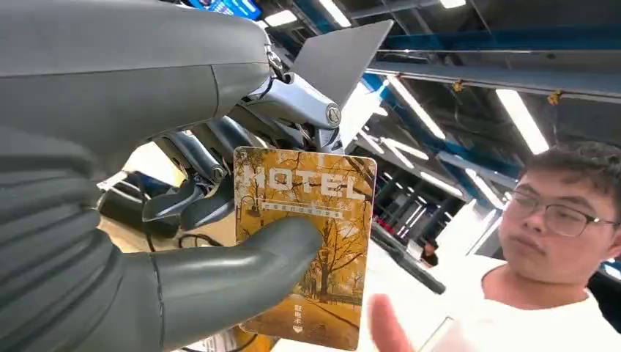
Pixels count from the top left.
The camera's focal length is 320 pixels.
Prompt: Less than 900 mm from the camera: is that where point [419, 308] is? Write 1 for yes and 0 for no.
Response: 1

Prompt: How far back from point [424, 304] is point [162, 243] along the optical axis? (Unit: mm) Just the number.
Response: 177

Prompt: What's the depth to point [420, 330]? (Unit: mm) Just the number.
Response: 390

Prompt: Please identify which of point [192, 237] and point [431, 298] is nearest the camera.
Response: point [431, 298]

